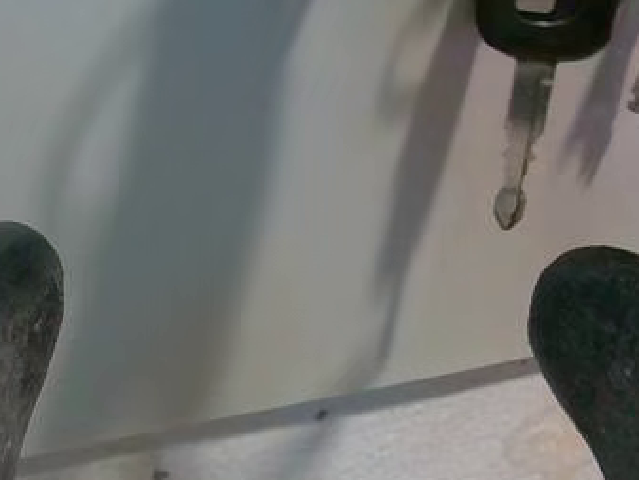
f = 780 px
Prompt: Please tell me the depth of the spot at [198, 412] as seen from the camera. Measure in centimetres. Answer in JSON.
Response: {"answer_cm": 20.7}

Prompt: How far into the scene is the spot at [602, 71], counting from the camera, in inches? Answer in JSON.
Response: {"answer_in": 9.3}

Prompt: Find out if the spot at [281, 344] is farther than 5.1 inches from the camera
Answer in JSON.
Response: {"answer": true}

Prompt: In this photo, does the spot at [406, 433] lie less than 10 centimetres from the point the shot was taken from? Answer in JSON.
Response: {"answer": false}

